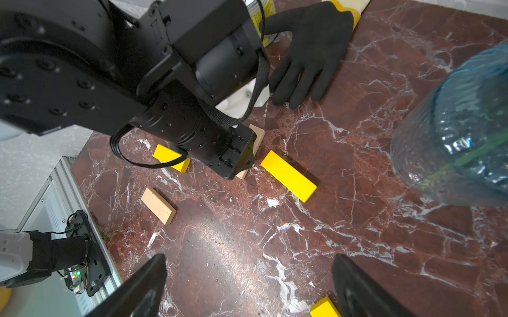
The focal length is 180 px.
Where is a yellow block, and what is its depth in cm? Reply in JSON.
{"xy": [291, 178], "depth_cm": 27.8}
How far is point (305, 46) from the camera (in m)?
0.295
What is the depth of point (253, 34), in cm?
12.4
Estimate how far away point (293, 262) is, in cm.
26.9
